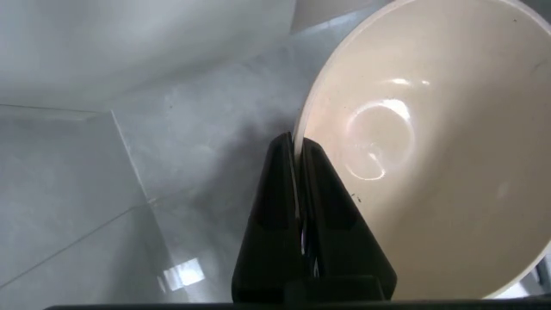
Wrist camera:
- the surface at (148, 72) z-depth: 43.0 centimeters
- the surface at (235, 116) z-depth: 67.1 centimeters
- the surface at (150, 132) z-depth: 66.6 centimeters
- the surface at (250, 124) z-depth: 67.5 centimeters
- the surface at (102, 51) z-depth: 30.8 centimeters
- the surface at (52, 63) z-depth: 29.3 centimeters
